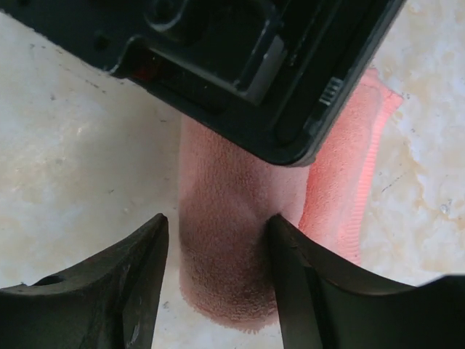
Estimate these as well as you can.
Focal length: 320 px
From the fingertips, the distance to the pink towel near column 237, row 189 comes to 2.9 centimetres.
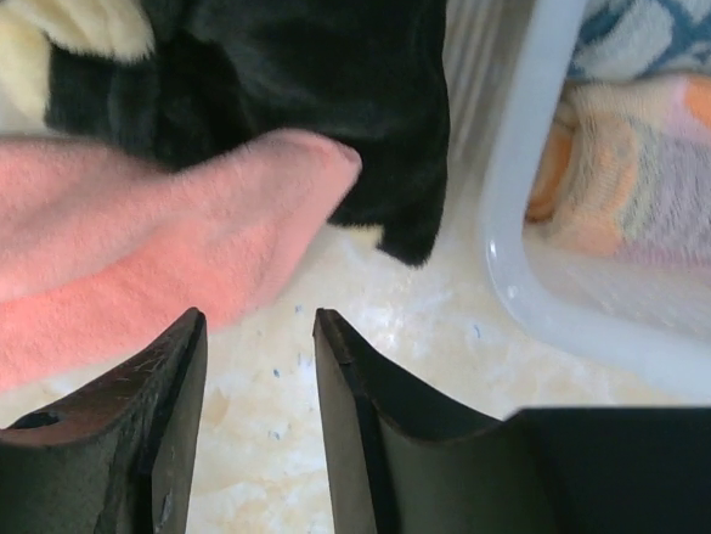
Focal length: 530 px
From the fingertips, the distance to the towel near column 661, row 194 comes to 14.9 centimetres.
